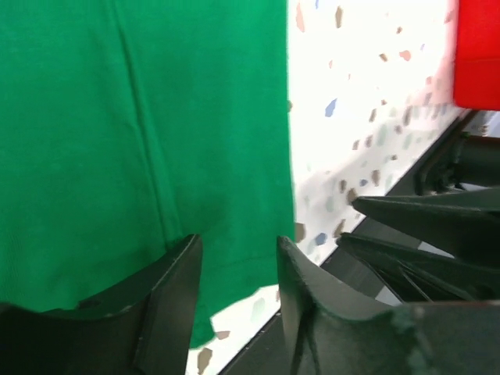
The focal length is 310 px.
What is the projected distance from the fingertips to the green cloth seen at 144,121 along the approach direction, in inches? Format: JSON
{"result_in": 1.3}
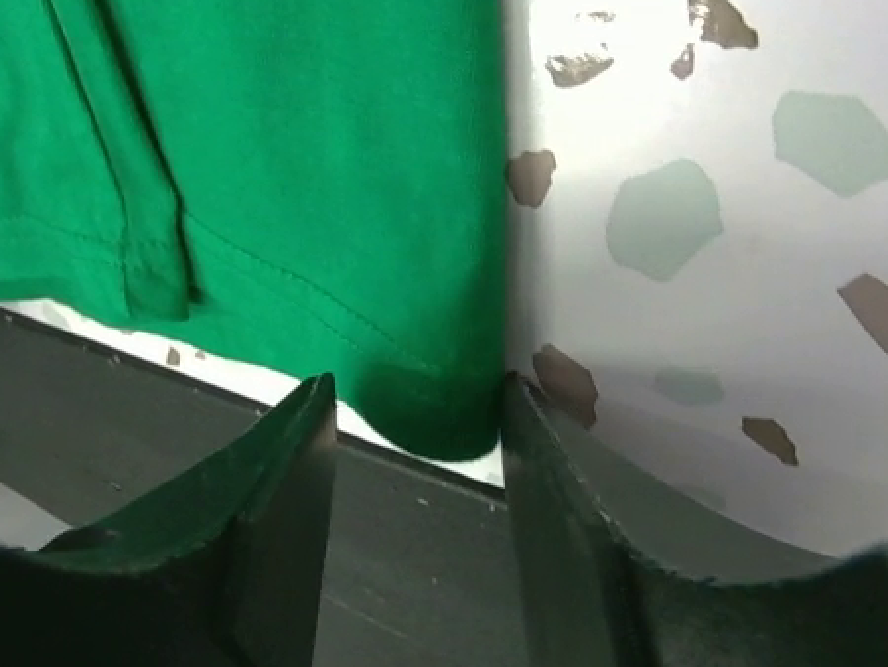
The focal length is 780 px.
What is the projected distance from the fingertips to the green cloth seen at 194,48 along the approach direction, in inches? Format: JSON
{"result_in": 1.9}
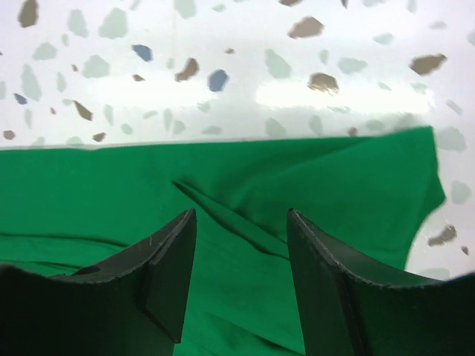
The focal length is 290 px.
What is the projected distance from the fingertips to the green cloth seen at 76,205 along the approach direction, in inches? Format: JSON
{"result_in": 2.1}
